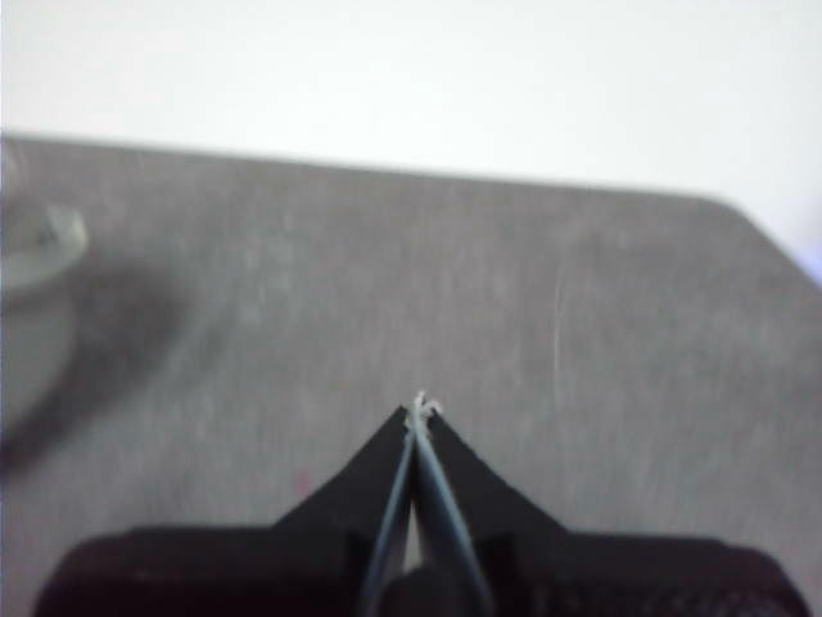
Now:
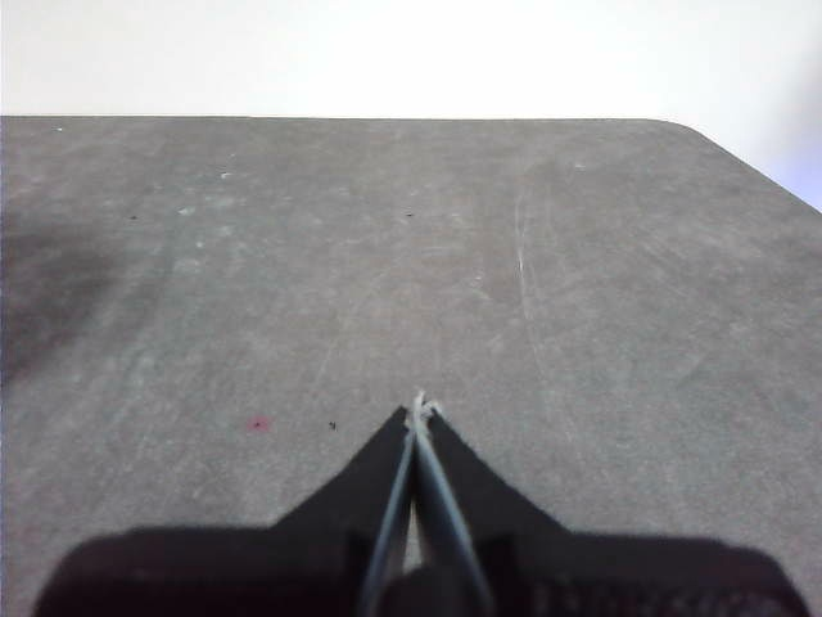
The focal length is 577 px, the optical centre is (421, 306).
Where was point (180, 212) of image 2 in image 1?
[245, 259]
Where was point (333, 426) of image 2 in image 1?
hidden
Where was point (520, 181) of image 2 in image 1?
[563, 254]
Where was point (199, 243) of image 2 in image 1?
[261, 292]
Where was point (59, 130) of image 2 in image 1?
[141, 164]
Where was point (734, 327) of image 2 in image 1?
[756, 431]
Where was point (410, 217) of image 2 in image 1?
[455, 283]
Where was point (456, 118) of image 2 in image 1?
[507, 181]
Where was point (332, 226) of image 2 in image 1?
[381, 286]
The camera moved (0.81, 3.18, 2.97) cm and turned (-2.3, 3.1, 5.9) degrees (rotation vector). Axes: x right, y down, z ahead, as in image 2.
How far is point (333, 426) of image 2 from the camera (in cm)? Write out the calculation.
In image 1: hidden, so can't triangulate
Depth by eye: about 28.9 cm
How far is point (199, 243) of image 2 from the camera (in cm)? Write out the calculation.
In image 1: (261, 292)
Lens distortion: small
Corrected for the turn = (261, 292) rotated by (2.3, -3.1, -5.9) degrees = (225, 287)
Parallax in y = 287 - 243 = 44 px
Pixels from centre = 287 - 306 = -19 px
Depth = (focal length * move down - pixels from centre * move ahead) / parallax = (577 * 3.18 - (-19) * 2.97) / 44 = (1834.86 - (-56.43)) / 44 = 1891.29 / 44 = 43.0 cm
